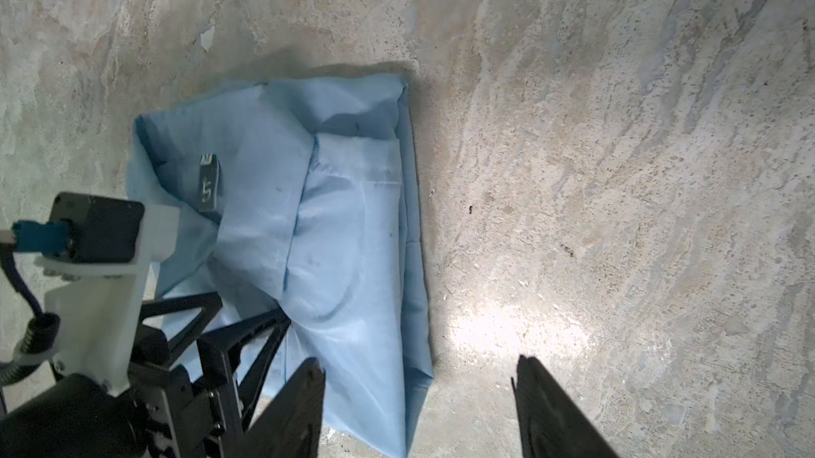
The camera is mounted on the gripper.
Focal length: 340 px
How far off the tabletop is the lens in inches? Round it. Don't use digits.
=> Eight inches
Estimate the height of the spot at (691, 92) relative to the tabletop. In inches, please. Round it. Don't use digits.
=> Zero inches
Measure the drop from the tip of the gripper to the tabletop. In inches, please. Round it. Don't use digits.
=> Five inches
